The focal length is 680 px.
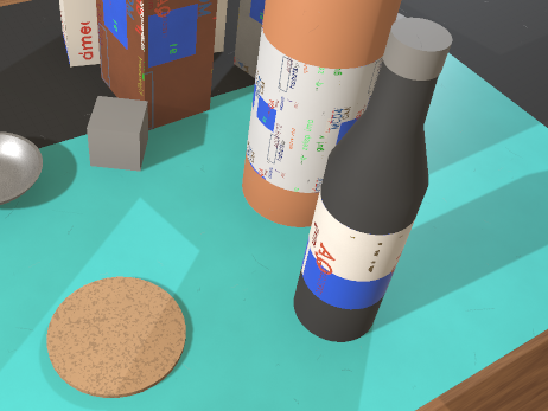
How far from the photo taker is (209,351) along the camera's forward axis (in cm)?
45.9

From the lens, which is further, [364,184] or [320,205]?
[320,205]

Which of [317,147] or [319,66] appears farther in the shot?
[317,147]

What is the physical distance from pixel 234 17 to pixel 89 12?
0.617 feet

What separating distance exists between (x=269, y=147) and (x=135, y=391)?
19.4 cm

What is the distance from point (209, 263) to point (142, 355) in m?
0.093

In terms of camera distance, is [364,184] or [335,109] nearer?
[364,184]

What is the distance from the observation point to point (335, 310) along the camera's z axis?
452mm

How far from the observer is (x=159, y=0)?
1.690 ft

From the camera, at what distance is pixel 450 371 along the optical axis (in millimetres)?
473

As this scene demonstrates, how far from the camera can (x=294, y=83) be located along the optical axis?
448 mm

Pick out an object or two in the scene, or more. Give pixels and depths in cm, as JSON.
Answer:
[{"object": "coaster", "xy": [116, 336], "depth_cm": 45.3}, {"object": "bottle", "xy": [371, 190], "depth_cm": 37.3}, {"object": "box", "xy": [155, 18], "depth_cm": 52.4}]

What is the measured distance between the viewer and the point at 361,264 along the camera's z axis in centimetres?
41.4

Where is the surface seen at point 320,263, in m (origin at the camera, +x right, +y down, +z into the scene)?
(0.030, 0.037, 0.431)

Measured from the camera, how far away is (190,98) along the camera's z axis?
1.994 ft

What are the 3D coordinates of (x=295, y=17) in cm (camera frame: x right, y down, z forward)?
(1.4, -11.7, 41.6)

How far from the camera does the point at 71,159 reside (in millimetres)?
567

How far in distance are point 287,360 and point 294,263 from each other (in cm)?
8.4
